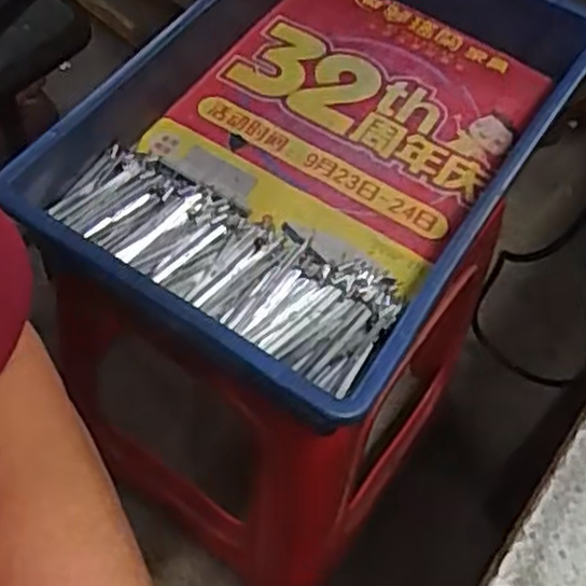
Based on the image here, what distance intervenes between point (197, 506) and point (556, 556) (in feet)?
1.739

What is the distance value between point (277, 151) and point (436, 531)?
475 mm

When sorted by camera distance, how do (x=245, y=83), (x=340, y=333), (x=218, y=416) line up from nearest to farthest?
1. (x=340, y=333)
2. (x=245, y=83)
3. (x=218, y=416)

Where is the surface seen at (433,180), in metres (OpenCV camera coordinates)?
(0.110, -0.088, 0.634)

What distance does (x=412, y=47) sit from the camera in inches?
27.49

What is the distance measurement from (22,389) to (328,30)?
48.7 centimetres

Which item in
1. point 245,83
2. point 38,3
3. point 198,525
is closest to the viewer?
point 38,3

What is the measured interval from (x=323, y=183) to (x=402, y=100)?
0.107 metres

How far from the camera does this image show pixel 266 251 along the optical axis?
54.5cm

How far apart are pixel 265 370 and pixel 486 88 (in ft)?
1.144

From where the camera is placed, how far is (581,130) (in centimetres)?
114.5

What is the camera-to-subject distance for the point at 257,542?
0.763 metres

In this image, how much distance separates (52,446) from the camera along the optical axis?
30.4 cm

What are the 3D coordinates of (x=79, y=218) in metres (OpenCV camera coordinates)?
(-0.152, -0.053, 0.567)

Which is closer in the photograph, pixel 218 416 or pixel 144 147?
pixel 144 147

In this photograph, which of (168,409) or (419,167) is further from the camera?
(168,409)

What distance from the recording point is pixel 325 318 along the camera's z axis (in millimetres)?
520

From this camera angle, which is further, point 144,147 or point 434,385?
point 434,385

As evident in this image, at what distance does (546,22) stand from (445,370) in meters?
0.344

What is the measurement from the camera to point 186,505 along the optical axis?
0.833m

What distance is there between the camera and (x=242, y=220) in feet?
1.791

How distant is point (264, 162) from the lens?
63.0cm

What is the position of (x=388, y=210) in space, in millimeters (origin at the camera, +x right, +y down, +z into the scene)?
(73, -63, 621)
